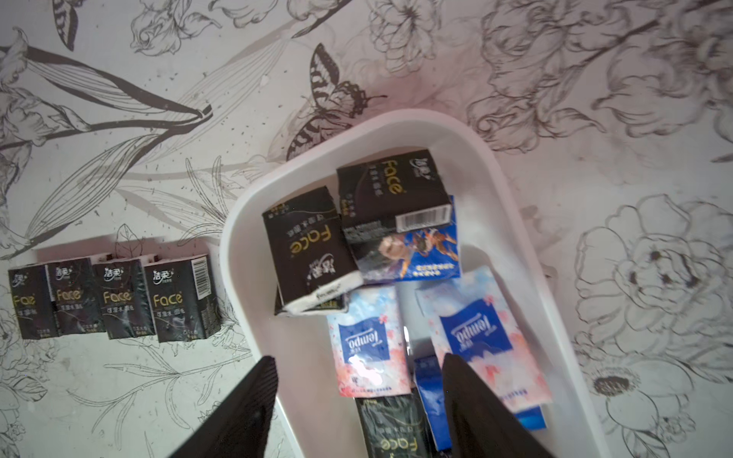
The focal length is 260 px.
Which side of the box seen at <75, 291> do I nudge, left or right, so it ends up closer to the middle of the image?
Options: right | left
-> left
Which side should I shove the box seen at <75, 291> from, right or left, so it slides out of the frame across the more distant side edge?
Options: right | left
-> left
